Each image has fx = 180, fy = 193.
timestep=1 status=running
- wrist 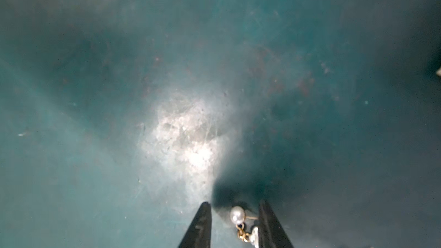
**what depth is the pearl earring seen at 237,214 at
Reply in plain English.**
It's about 10.4 cm away.

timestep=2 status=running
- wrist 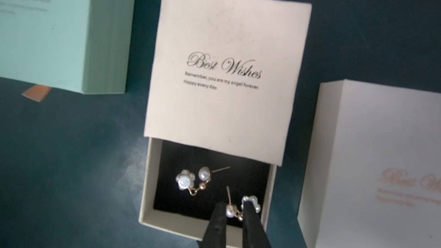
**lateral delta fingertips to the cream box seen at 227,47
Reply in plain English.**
Roughly 0.5 cm left.

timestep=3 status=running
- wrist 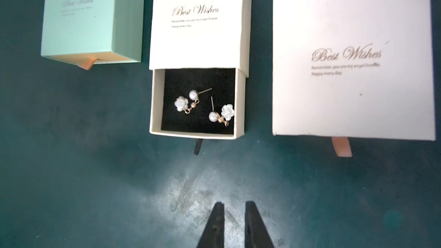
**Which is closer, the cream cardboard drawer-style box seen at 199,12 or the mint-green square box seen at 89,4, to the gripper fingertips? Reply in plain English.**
The cream cardboard drawer-style box, it's closer.

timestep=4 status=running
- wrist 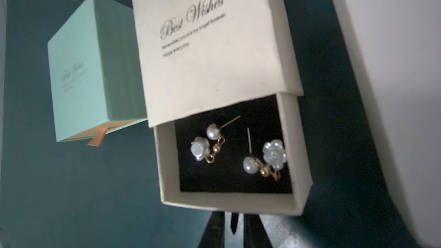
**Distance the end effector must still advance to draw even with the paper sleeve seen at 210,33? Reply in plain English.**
Around 3.1 cm to go.

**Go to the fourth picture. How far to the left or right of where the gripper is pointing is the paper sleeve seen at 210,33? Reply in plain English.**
For the paper sleeve seen at 210,33: 1.3 cm left.

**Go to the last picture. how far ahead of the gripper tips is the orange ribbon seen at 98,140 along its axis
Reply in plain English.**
7.2 cm.

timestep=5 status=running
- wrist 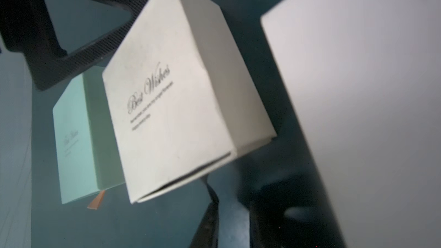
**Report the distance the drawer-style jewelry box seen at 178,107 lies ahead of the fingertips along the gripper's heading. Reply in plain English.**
Approx. 1.1 cm.

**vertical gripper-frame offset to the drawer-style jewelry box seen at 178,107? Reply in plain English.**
Looks like 5.3 cm up.

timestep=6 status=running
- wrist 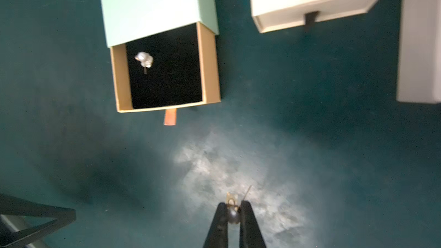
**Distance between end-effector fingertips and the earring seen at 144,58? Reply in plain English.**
About 14.0 cm.

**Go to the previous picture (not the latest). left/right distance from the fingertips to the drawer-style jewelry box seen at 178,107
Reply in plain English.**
It's 2.6 cm left.

